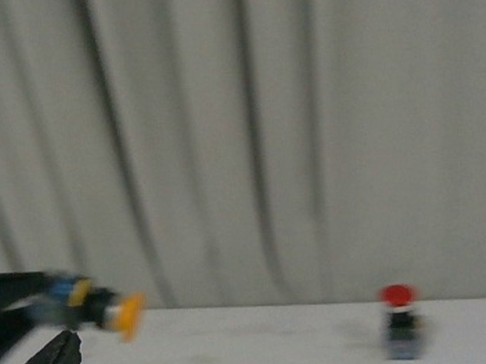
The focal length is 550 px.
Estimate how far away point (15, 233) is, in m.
0.766
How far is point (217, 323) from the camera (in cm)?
71.1
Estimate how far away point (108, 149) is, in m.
0.678
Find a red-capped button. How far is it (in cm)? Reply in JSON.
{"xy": [398, 295], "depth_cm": 57.5}
